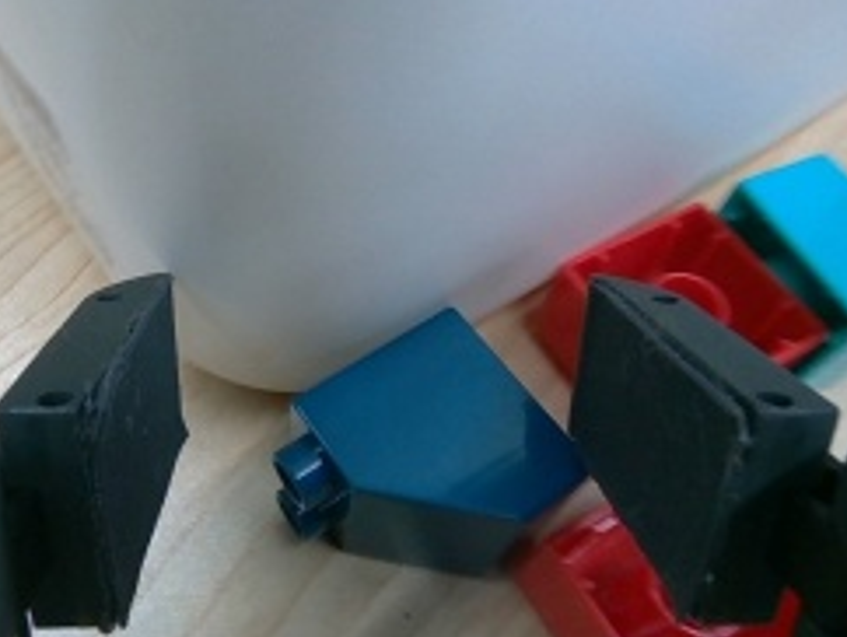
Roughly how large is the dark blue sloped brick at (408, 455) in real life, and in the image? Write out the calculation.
Actual size ≈ 3.9 cm
Edges: (338, 376), (502, 562)
Size in the image = √((502 - 338)² + (562 - 376)²) = 248 px
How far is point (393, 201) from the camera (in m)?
0.094
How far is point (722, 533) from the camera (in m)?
0.077
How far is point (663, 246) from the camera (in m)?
0.137
